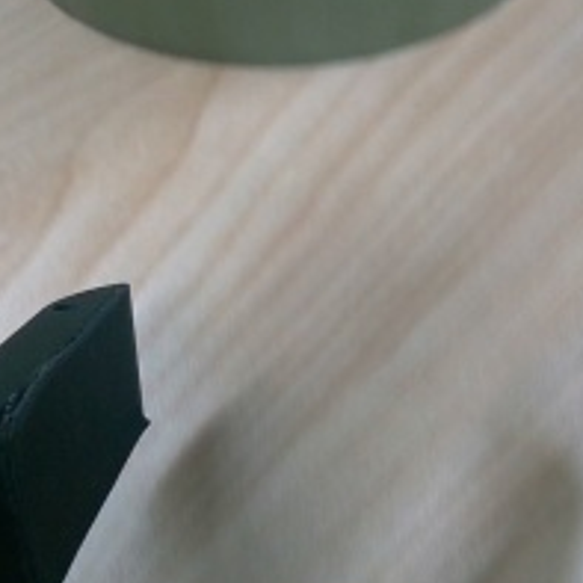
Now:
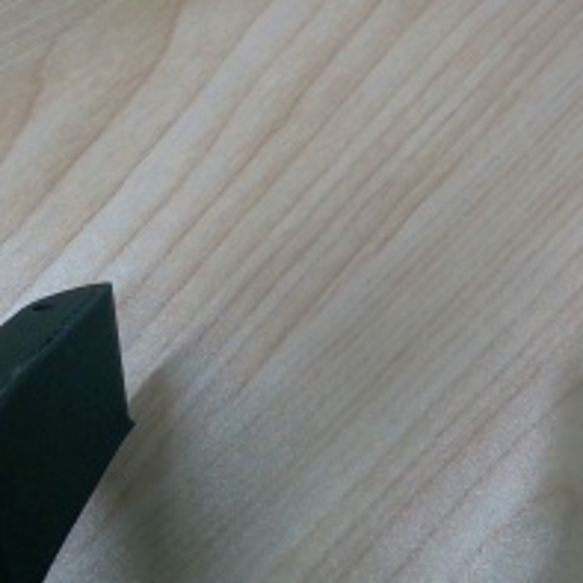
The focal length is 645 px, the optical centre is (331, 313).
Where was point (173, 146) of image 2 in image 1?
[193, 244]
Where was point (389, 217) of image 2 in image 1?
[396, 323]
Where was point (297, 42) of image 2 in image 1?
[314, 142]
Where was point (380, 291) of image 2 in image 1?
[385, 398]
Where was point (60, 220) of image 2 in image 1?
hidden
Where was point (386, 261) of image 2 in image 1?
[391, 368]
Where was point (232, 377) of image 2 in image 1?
[242, 479]
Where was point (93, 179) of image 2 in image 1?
[117, 274]
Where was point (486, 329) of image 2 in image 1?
[485, 440]
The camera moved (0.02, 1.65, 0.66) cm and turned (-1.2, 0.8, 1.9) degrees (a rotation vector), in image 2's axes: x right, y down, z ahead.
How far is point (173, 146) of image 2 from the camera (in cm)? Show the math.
In image 1: (193, 244)
Lens distortion: small
Corrected for the turn = (193, 244) rotated by (1.2, -0.8, -1.9) degrees = (181, 235)
Shift in y = 235 − 146 = 89 px
Pixels from centre = 235 − 313 = -78 px
Depth = (focal length × move down − pixels from centre × move ahead) / shift = (645 × 1.65 − (-78) × 0.66) / 89 = (1064.25 − (-51.48)) / 89 = 1115.73 / 89 = 12.5 cm
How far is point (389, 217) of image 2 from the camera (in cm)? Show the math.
In image 1: (396, 323)
Lens distortion: small
Corrected for the turn = (396, 323) rotated by (1.2, -0.8, -1.9) degrees = (387, 307)
Shift in y = 307 − 217 = 90 px
Pixels from centre = 307 − 313 = -6 px
Depth = (focal length × move down − pixels from centre × move ahead) / shift = (645 × 1.65 − (-6) × 0.66) / 90 = (1064.25 − (-3.96)) / 90 = 1068.21 / 90 = 11.9 cm
